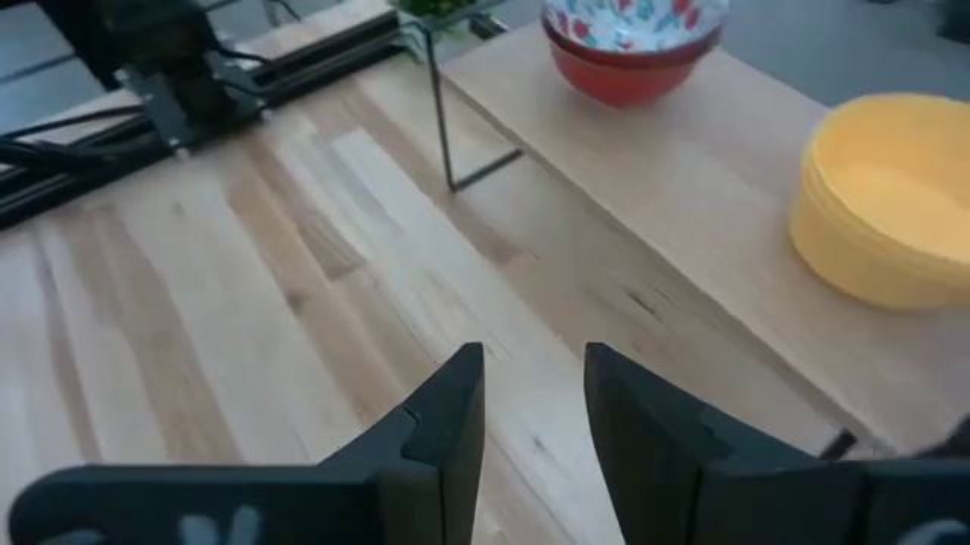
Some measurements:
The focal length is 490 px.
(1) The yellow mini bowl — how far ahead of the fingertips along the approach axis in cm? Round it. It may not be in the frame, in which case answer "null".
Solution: About 18 centimeters.
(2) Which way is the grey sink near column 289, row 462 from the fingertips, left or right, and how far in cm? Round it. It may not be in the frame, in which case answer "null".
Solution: null
